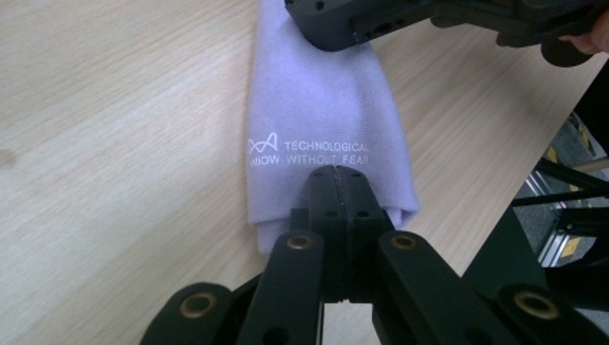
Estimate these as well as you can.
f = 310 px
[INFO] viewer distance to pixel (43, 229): 94 mm.
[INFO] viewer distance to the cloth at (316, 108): 99 mm.
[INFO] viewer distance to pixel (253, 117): 95 mm.
